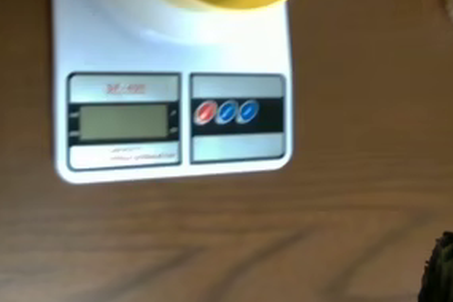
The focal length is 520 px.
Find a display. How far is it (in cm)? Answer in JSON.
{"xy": [112, 121], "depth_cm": 29.6}
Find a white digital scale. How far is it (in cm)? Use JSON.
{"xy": [170, 69], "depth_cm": 31.0}
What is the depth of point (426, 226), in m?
0.398
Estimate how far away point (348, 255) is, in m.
0.367
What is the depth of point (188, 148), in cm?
31.4
